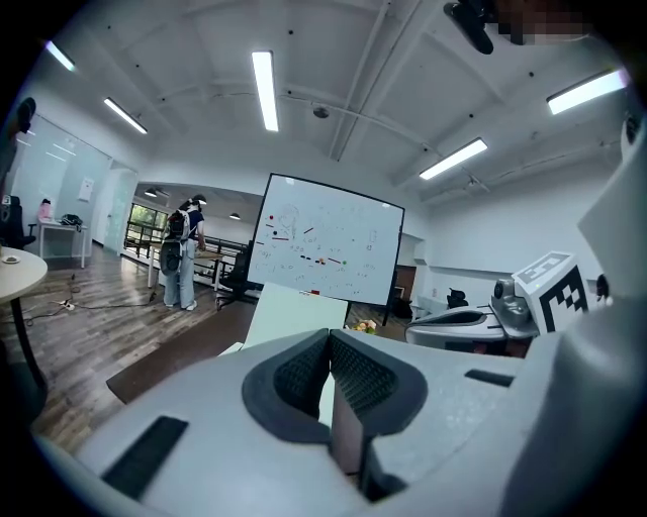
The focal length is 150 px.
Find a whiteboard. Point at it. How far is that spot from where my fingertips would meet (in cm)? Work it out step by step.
Where the fingertips would meet: pixel (336, 324), depth ~ 11.0 cm
Whiteboard: pixel (324, 252), depth ~ 114.8 cm
Forward = object depth - fingertip depth = 114.8 - 11.0 = 103.8 cm
Right of the fingertips ~ -2.3 cm
Down from the fingertips ~ -6.6 cm
Total distance = sqrt(forward**2 + right**2 + down**2) = sqrt(103.8**2 + (-2.3)**2 + (-6.6)**2) = 104.0 cm
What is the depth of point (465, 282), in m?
2.594
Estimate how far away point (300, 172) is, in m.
3.034
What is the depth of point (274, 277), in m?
1.097
